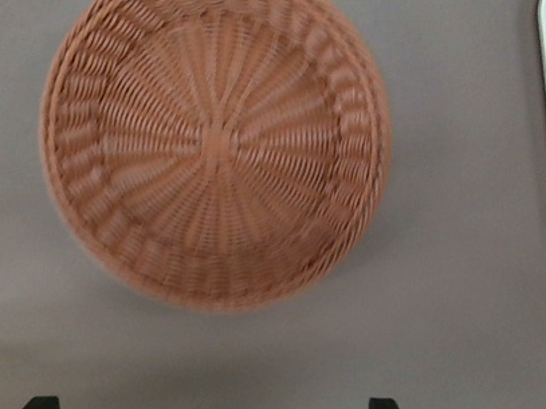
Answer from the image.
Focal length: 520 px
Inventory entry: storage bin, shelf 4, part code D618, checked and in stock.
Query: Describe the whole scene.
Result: An empty, round, orange-brown woven basket sits on a plain grey surface, seen from above. Two small dark tips, likely the gripper's, show at the bottom edge. A thin strip of something pale is just visible at the upper right edge.
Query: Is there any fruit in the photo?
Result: No, there is no fruit in view.
Query: Which is at less depth: the point at (103,405) or the point at (101,126)?
Result: The point at (101,126).
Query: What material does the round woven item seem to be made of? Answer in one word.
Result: Wicker
Query: For this image, determine the depth of the point at (446,31). Roughly is fine. Say it as you would aloud.
Result: Forty-seven centimetres.
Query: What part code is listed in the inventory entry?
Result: The part code is D618.
